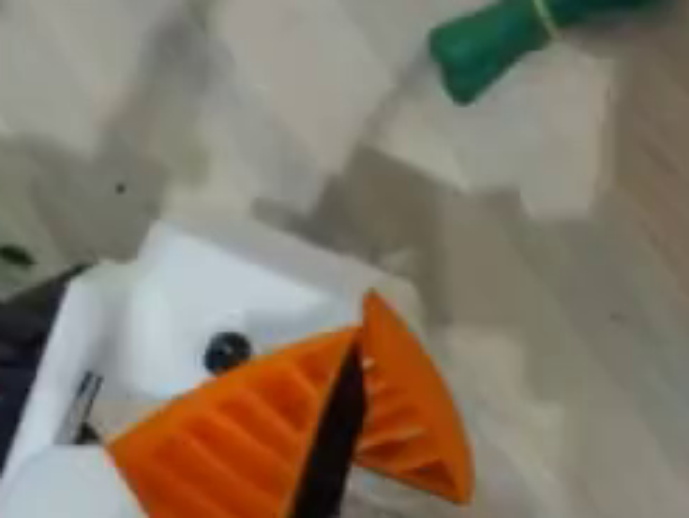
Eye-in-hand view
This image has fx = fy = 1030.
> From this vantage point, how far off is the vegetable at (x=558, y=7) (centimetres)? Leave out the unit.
36.5
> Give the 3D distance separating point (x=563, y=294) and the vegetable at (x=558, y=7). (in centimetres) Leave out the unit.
11.4
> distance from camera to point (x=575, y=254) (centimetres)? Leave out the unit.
40.4
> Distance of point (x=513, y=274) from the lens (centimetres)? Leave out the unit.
41.2
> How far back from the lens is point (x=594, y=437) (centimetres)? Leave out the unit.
41.7
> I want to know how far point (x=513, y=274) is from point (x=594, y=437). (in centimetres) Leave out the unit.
7.8
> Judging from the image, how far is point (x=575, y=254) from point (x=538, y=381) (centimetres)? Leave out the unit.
5.6
